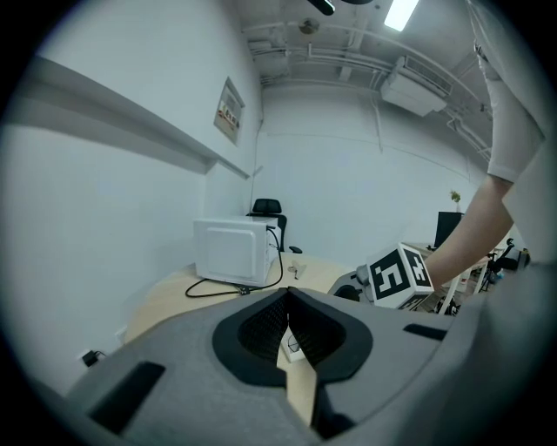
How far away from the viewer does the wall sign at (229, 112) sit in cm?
Around 98.7 cm
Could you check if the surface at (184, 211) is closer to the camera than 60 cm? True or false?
False
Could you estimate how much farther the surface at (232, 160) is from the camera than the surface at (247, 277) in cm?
Around 68.4 cm
